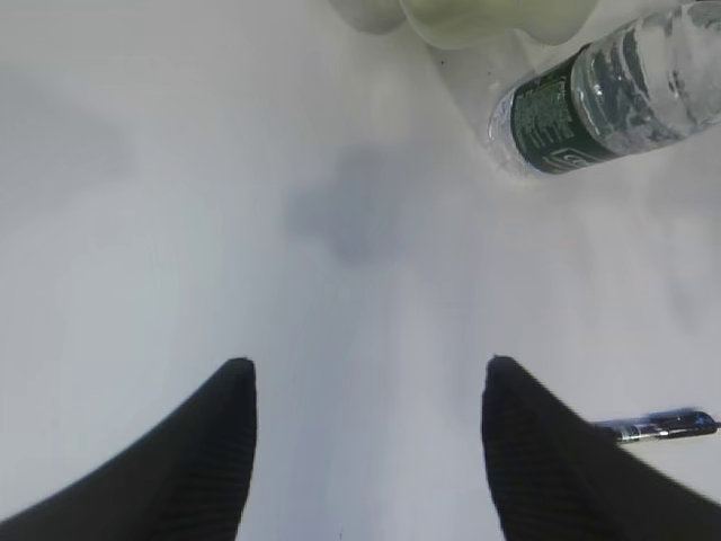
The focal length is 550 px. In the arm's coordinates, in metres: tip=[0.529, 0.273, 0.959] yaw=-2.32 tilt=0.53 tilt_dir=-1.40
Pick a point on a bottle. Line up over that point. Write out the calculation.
Bottle: at (639, 89)
Where the gripper would land: (252, 326)
Offset right in the picture ≈ 0.150 m
Offset up in the picture ≈ 0.108 m
Picture right, in the arm's axes = (cos(yaw), sin(yaw)) = (cos(-2.32), sin(-2.32)) = (-0.681, -0.732)
Picture up, in the arm's axes = (-sin(yaw), cos(yaw)) = (0.732, -0.681)
Move = offset right * picture right + offset up * picture up = 0.150 * (-0.681, -0.732) + 0.108 * (0.732, -0.681) = (-0.023, -0.183) m
New position = tip + move = (0.529, 0.273) + (-0.023, -0.183) = (0.506, 0.090) m
Length of the move = sqrt((-0.023)^2 + (-0.183)^2) = 0.184 m
Already lined up (within 0.02 m)? 0.184 >= 0.02, so no
